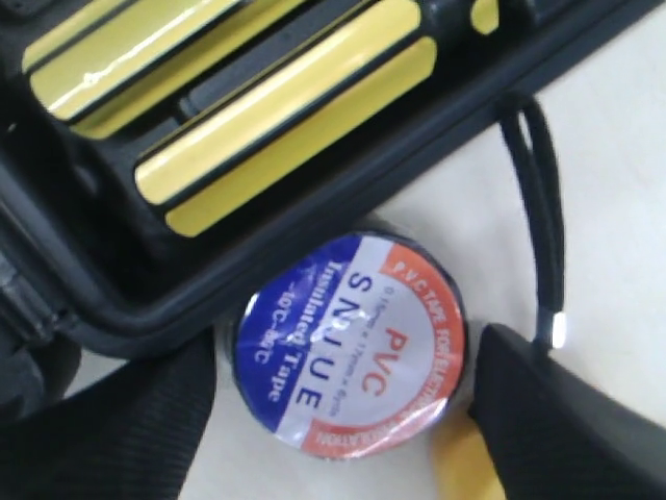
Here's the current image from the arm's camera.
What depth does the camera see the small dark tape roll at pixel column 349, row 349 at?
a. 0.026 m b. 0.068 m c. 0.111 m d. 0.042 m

c

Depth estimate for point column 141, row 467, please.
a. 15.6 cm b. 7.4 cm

b

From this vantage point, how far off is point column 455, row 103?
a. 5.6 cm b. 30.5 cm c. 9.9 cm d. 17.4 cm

c

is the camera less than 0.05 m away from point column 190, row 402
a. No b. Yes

a

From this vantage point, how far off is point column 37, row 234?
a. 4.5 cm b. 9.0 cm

b

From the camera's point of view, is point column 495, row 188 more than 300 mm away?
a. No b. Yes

a

